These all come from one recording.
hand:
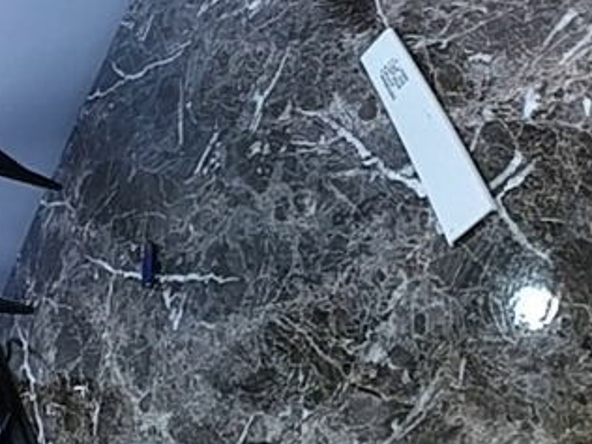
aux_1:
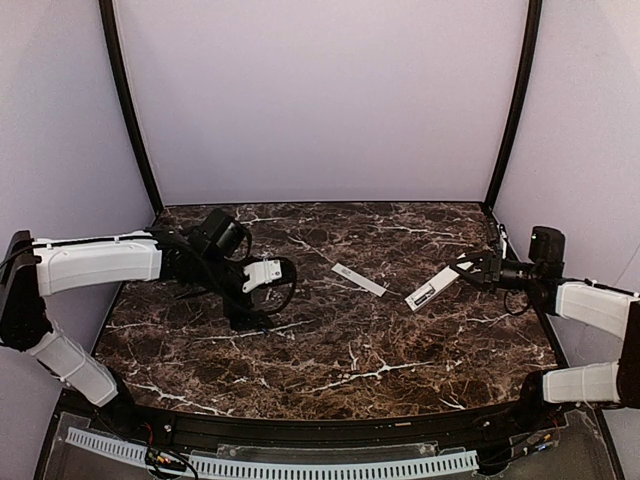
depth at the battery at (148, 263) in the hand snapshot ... 0.52 meters.
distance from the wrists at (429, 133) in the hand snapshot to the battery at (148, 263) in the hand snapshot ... 0.28 meters.
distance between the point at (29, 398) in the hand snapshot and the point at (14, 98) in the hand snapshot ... 0.44 meters.
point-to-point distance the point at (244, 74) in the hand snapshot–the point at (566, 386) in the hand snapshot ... 0.37 meters.
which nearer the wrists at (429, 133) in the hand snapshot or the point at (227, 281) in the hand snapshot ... The wrists at (429, 133) in the hand snapshot.
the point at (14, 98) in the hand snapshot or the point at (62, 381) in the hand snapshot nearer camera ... The point at (62, 381) in the hand snapshot.
